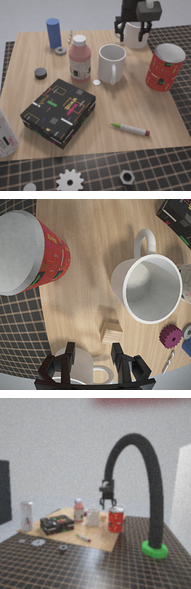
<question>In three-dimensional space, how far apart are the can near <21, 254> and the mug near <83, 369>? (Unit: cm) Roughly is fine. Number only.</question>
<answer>18</answer>
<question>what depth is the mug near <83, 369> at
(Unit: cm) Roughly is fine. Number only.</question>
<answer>17</answer>
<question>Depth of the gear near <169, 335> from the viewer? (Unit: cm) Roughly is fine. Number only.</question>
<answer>18</answer>
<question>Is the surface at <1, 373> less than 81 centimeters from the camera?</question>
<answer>No</answer>
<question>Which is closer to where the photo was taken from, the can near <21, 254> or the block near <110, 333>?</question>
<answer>can</answer>
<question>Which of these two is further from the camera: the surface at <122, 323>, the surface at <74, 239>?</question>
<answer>surface at <122, 323></answer>
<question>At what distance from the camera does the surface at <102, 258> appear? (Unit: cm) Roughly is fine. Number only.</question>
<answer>18</answer>
